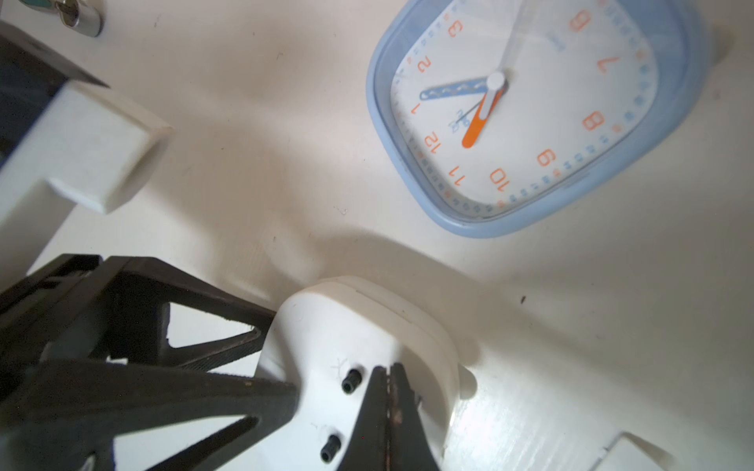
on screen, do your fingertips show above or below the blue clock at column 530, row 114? below
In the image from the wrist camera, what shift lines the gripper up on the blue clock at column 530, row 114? right: 2.0 inches and up: 3.2 inches
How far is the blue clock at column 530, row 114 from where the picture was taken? 3.7 inches
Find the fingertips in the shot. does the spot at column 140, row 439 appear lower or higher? lower
